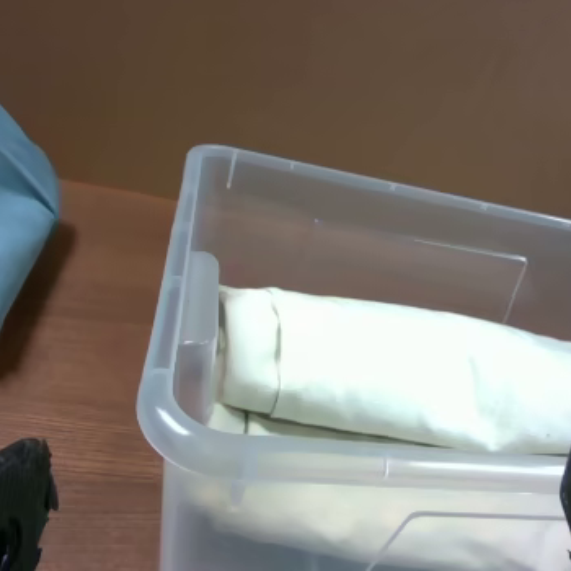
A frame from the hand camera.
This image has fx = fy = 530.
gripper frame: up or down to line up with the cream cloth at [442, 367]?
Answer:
down
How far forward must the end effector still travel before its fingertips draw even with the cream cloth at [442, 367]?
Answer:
around 0.195 meters
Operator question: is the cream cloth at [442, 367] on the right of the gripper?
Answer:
yes
